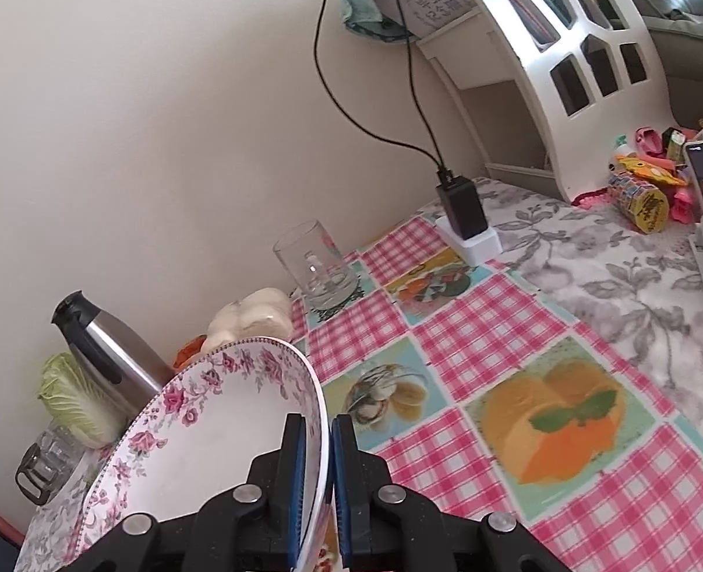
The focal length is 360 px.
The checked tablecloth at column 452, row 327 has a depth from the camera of 36 cm.
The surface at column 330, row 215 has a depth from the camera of 67 cm.
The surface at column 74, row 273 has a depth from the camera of 59 cm.
